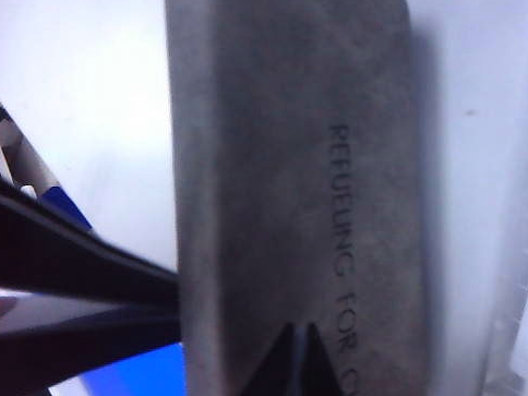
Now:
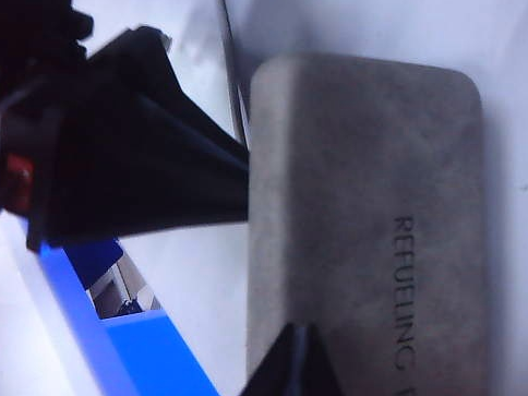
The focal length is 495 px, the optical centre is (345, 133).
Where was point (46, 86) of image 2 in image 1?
out of view
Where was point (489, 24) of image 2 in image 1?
out of view
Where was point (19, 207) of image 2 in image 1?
moved
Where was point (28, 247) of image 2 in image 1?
out of view
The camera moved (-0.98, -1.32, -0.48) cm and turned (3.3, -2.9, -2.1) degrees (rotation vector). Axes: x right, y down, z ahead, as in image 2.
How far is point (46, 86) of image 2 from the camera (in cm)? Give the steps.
In image 1: out of view, so can't triangulate
Estimated depth ~ 15.5 cm
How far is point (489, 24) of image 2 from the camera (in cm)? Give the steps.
In image 1: out of view, so can't triangulate
Estimated depth ~ 15.8 cm
